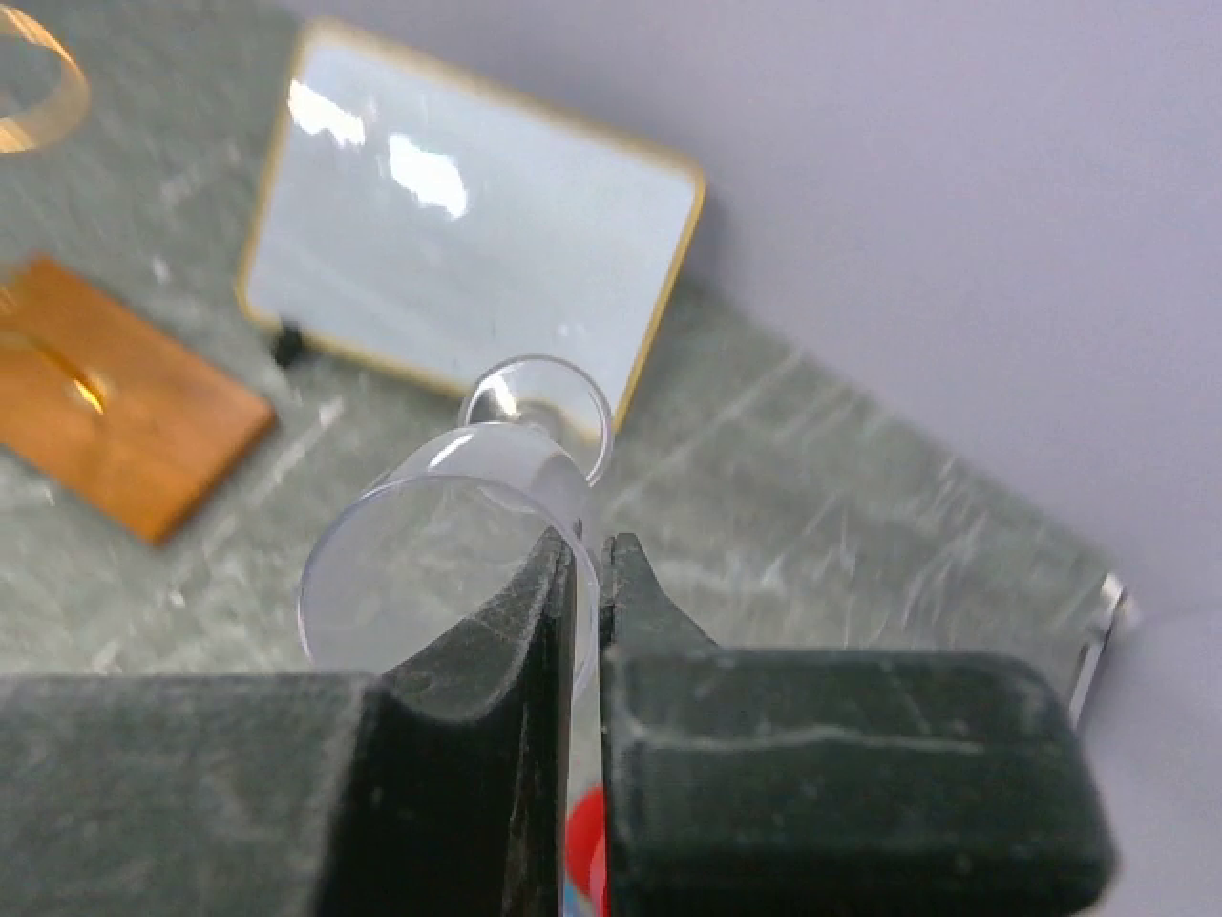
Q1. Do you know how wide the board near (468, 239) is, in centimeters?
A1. About 29.8 cm.

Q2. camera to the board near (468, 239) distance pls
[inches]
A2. 21.3 in from the camera.

